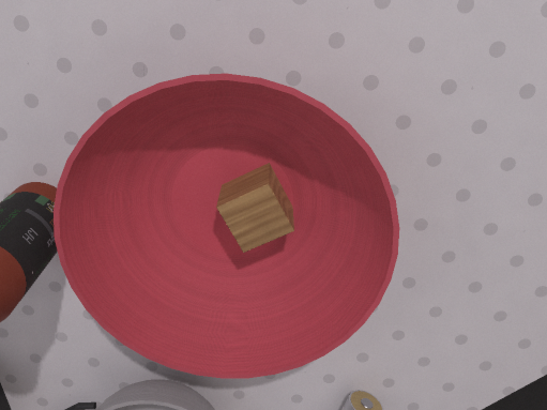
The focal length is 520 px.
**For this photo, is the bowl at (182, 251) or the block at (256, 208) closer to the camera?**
block

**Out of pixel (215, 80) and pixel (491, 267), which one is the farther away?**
pixel (491, 267)

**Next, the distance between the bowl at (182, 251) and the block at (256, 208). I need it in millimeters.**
72

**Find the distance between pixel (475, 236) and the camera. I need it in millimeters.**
328

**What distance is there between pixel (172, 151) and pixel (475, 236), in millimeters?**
192

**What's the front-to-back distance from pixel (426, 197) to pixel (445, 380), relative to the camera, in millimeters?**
61

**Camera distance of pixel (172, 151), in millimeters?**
299

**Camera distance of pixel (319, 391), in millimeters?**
384

